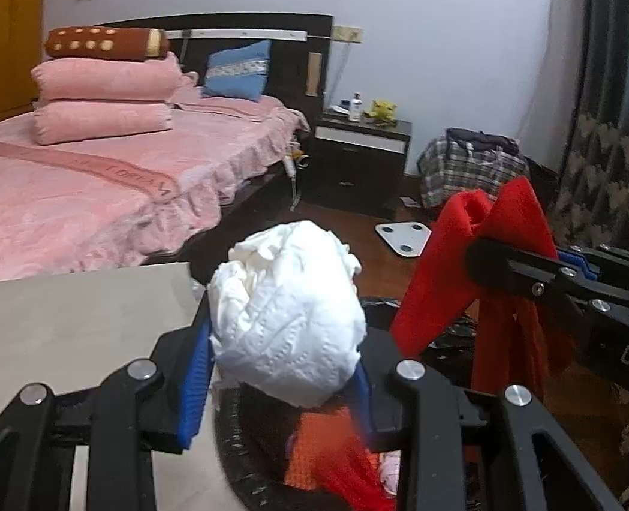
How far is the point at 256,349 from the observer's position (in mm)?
88

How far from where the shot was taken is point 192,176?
1083 millimetres

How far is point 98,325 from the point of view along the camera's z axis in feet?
1.34

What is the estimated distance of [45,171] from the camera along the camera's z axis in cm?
90.5

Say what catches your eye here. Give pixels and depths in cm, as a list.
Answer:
- pale table (4, 347): 33.0 cm

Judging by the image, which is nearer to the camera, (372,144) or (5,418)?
(5,418)

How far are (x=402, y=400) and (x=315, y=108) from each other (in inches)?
83.99

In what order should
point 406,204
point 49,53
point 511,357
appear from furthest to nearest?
1. point 406,204
2. point 49,53
3. point 511,357

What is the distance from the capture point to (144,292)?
48.0 centimetres

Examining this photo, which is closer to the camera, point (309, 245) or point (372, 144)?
point (309, 245)

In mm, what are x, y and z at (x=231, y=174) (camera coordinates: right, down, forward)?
(-301, -291, 1295)

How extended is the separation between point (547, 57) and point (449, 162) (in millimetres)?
921

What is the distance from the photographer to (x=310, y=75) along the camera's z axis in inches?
76.37

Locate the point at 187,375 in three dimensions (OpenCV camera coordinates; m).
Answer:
(-0.028, 0.028, 0.078)

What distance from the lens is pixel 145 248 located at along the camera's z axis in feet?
2.99

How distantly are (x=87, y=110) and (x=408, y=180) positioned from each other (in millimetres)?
1704

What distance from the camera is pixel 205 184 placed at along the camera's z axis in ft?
3.76

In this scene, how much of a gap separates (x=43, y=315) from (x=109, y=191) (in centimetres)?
56.4
